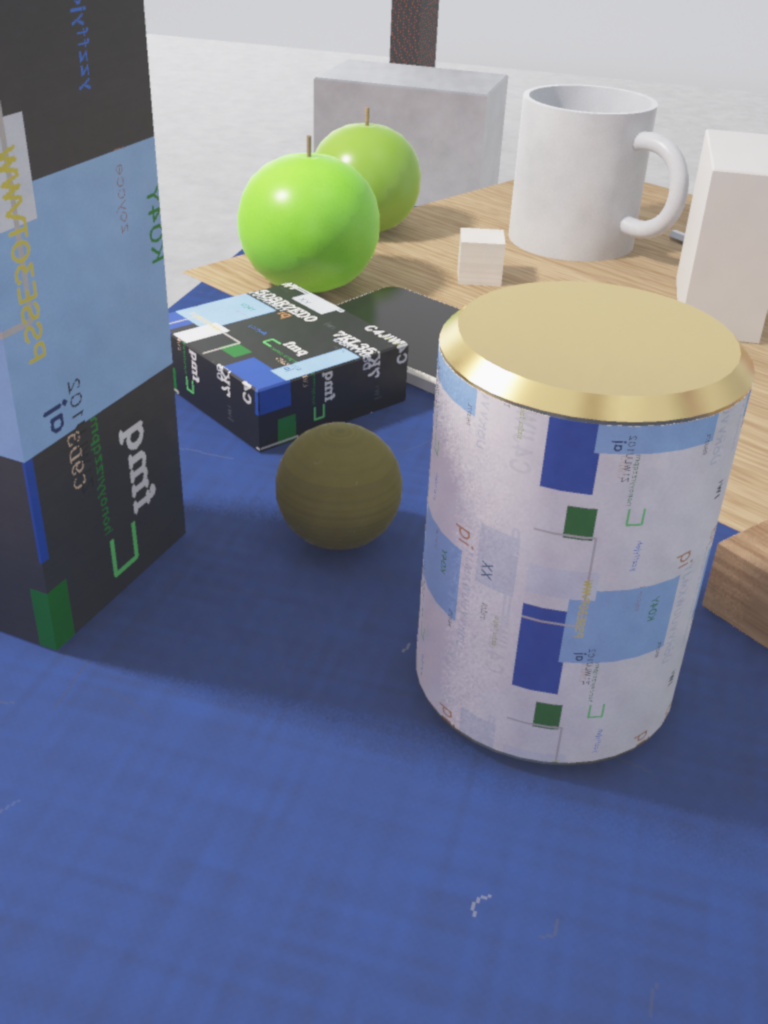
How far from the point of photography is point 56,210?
10.30 inches

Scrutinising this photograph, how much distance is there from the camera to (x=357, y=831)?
26.0 centimetres

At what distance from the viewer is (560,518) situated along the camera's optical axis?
23.5cm

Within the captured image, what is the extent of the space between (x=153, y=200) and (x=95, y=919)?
19.0 centimetres

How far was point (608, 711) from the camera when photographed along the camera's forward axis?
26.7cm

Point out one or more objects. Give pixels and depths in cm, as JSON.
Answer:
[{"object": "mug", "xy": [589, 172], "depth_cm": 58.2}, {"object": "box", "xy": [283, 364], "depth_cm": 41.7}]

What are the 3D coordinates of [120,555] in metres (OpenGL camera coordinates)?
(-0.082, -0.014, -0.329)

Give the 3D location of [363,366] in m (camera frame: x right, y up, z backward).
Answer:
(-0.008, 0.059, -0.428)

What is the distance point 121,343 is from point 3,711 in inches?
4.25

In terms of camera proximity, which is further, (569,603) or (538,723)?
(538,723)

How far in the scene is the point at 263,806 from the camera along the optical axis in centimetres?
26.5

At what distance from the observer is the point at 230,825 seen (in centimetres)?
26.0

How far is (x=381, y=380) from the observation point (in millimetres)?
438

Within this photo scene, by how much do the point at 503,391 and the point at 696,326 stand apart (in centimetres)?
5.9

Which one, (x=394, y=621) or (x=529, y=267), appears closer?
(x=394, y=621)

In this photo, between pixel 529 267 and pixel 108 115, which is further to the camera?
pixel 529 267

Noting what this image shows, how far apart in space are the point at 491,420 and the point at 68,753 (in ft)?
0.471

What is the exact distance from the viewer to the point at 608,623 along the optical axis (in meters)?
0.250
